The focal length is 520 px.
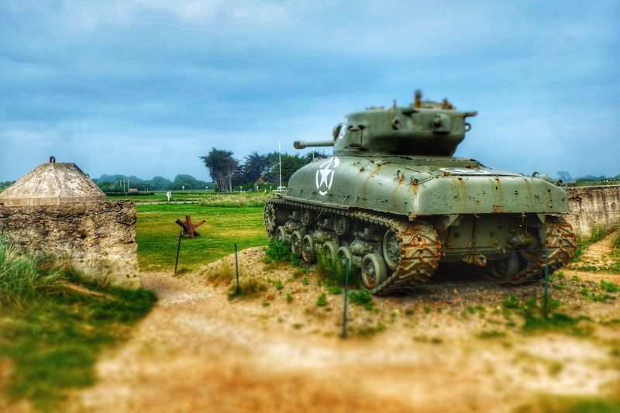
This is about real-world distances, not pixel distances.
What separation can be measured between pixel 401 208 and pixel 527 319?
102 inches

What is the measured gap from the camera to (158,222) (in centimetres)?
2666

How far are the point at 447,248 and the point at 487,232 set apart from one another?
33.2 inches

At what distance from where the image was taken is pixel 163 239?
19.5 metres

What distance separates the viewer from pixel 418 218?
8.48m

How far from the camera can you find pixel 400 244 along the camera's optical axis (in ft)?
26.6

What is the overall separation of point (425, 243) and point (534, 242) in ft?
9.31

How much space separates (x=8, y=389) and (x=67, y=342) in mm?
1470

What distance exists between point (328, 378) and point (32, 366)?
3.29 metres

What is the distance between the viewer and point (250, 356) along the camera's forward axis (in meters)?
6.48

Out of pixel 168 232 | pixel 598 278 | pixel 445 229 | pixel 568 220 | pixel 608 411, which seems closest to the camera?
pixel 608 411

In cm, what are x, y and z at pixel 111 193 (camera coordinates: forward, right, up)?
(5562, -2133, 142)

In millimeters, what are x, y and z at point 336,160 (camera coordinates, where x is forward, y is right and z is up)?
(11570, 599, 1025)

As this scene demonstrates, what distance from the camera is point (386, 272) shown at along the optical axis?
9.20 metres

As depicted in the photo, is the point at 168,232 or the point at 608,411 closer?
the point at 608,411

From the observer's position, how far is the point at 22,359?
591 centimetres

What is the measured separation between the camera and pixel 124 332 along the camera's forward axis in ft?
24.5

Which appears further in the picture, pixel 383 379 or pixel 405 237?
pixel 405 237

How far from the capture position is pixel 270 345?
6965 mm

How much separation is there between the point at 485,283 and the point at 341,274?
2.87 metres

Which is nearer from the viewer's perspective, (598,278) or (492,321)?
(492,321)

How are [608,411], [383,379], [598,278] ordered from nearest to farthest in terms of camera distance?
[608,411] → [383,379] → [598,278]

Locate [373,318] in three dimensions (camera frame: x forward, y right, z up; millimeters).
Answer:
(8031, 994, -1748)
